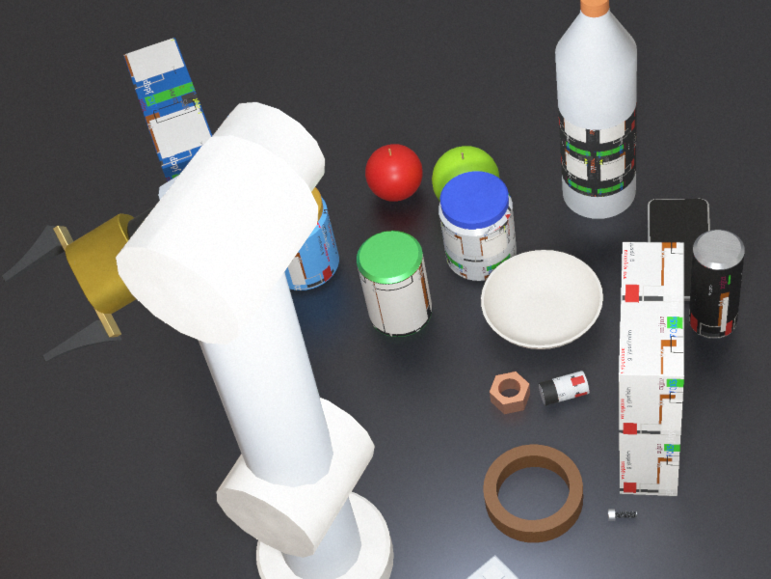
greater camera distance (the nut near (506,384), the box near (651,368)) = The nut.
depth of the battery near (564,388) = 1.57 m.
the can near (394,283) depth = 1.59 m.
